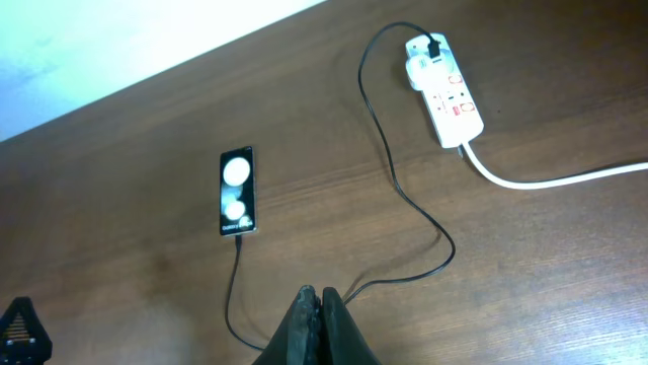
The spot at pixel (315,39) is how far from the camera? Reply in plain English.
The camera is separated from the spot at pixel (315,39) by 682 mm.

what depth is the spot at pixel (385,208) at
Reply in plain English.
Along the camera's viewing axis, the spot at pixel (385,208) is 518 mm out.

i need the depth for the spot at pixel (53,80)
Reply in plain English.
The camera is separated from the spot at pixel (53,80) by 749 mm.

From this vantage point, how far off is the spot at pixel (105,173)? Reply in plain English.
The z-distance from the camera to the spot at pixel (105,173) is 728 mm.

